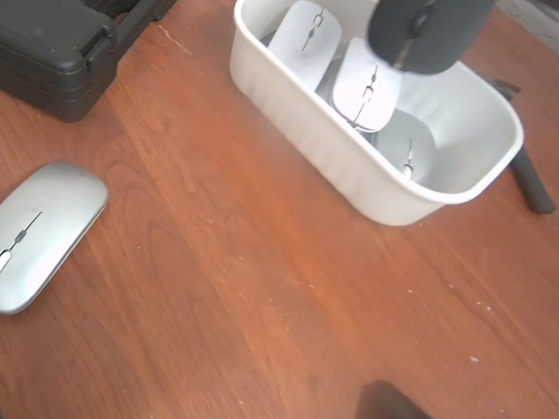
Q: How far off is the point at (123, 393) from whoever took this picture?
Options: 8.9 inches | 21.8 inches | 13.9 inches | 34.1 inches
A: 8.9 inches
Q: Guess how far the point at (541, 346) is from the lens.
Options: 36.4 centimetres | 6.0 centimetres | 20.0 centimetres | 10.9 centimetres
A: 36.4 centimetres
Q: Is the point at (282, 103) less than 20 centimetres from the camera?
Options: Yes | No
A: No
